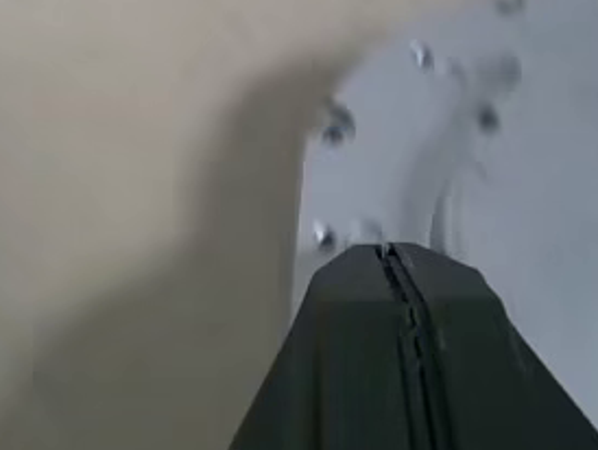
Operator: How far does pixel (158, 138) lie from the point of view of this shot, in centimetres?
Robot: around 13.3 centimetres
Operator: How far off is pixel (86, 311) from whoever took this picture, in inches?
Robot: around 4.5 inches
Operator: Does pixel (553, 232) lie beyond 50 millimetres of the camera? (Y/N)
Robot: Y
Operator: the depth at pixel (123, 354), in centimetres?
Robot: around 11.4 centimetres
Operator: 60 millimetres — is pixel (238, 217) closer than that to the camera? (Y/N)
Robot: N
